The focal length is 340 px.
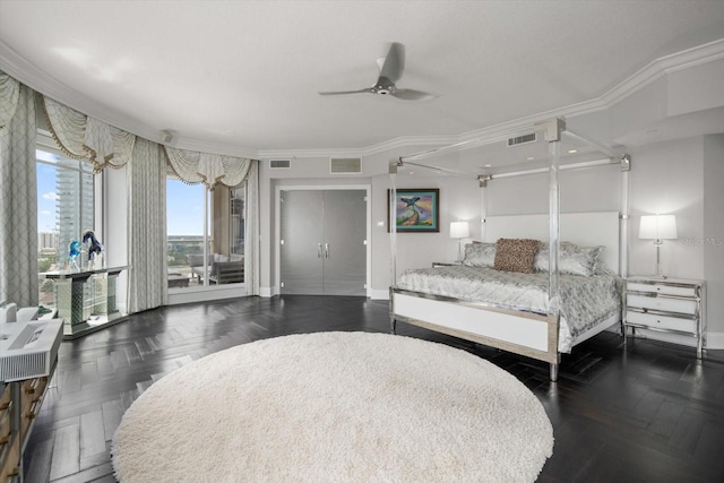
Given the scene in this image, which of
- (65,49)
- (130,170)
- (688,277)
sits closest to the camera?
(65,49)

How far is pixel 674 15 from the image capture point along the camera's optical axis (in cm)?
252

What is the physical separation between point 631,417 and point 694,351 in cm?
205

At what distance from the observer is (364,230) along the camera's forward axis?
269 inches

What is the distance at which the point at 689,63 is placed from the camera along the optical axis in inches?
119

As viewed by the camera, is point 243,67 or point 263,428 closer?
point 263,428

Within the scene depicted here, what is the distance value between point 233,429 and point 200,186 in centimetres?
530

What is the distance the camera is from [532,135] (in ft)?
15.0

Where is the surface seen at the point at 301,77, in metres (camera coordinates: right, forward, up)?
(-0.63, 3.56, 1.70)

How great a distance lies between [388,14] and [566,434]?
304cm

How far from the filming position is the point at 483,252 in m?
4.88

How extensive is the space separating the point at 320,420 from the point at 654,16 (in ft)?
12.2

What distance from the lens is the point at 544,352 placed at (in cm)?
286

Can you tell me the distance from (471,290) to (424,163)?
2.80 m

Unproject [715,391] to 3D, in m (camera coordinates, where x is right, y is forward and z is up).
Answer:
(2.69, 2.60, -1.14)

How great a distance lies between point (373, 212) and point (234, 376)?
4.25 m

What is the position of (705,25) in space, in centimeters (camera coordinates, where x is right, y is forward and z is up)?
(264, 263, 166)

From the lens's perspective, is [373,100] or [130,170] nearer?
[373,100]

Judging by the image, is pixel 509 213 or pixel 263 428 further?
pixel 509 213

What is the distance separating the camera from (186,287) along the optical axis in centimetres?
613

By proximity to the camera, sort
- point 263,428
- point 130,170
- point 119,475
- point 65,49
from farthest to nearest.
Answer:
point 130,170 > point 65,49 > point 263,428 > point 119,475

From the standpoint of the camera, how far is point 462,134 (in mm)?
5500

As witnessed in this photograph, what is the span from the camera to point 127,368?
3.04 m
